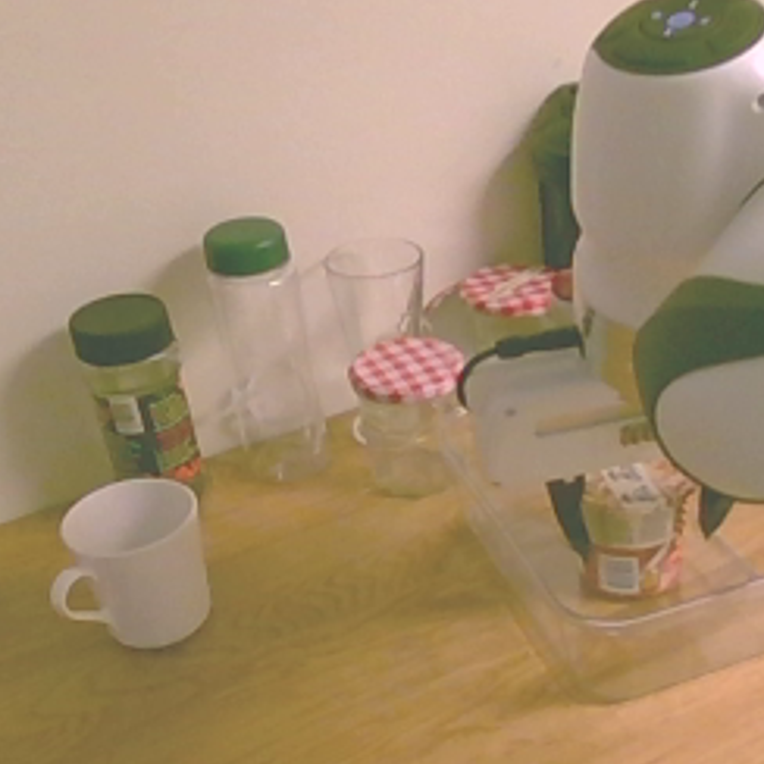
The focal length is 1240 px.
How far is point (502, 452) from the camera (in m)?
0.648
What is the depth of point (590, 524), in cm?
73.0
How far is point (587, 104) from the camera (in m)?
0.503
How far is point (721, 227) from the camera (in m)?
0.521
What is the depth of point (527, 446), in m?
0.649
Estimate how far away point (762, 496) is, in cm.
47.2
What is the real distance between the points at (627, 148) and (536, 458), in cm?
20.1
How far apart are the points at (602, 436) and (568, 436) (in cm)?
1.9
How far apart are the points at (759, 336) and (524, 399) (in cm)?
20.9
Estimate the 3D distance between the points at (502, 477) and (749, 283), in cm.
24.8
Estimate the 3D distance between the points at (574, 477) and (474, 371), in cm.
10.3
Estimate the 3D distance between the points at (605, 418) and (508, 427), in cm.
5.3
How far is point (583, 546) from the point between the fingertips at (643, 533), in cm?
4.4
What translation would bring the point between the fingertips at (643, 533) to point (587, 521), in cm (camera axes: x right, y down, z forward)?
-3.7, -0.7, -4.2
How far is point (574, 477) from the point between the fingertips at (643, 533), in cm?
9.6
